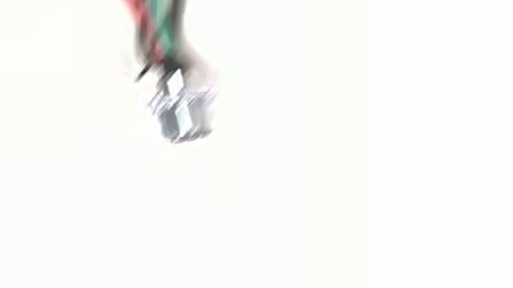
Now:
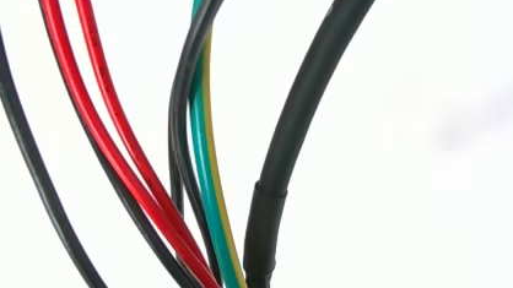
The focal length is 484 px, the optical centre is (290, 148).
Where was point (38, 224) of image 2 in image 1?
out of view
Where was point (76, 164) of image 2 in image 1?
out of view
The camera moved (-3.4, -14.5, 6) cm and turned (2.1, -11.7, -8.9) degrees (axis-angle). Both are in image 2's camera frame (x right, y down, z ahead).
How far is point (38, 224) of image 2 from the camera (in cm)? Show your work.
Match in image 1: out of view, so can't triangulate
Depth by eye ≈ 20.0 cm
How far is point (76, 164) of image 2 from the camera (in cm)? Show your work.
Match in image 1: out of view, so can't triangulate
Depth by eye ≈ 19.0 cm
